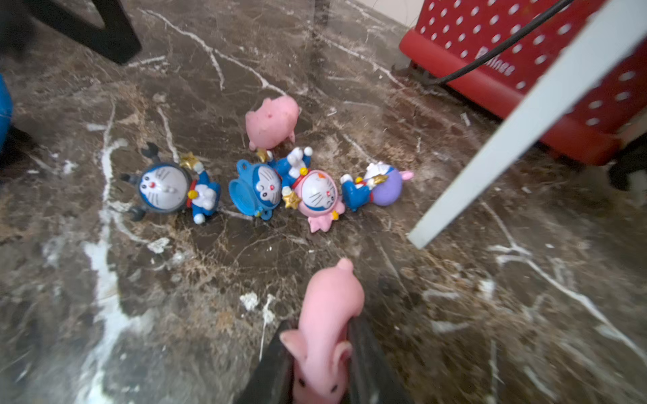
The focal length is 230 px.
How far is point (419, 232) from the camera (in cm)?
14.4
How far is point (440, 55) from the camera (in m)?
0.289
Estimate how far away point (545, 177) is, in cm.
22.6
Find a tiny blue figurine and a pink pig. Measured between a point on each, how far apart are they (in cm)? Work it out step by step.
Tiny blue figurine: pixel (378, 188), depth ≈ 15.4 cm
Pink pig: pixel (270, 124), depth ≈ 17.5 cm
Offset across the image ≈ 9.2 cm
Depth offset = 17.5 - 15.4 = 2.1 cm
Straight-line distance = √(offset across the image² + depth offset²) = √(9.2² + 2.1²) = 9.4 cm
